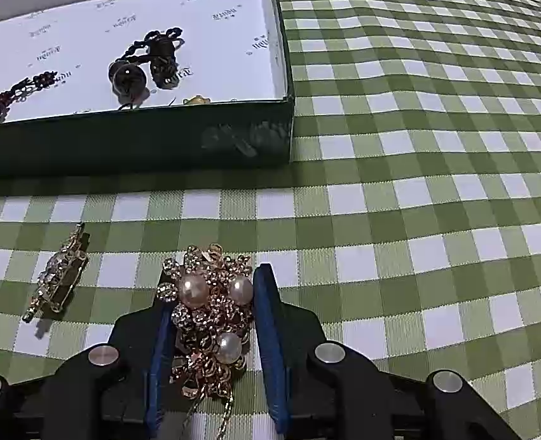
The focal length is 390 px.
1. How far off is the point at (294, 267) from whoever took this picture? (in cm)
approx. 13.8 cm
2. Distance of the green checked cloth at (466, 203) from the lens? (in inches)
approx. 6.0 in
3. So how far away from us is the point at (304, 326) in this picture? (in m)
approx. 0.095 m
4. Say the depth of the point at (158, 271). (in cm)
approx. 13.5 cm
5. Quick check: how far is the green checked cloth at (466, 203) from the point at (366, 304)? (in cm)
approx. 6.6 cm
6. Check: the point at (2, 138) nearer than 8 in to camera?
yes
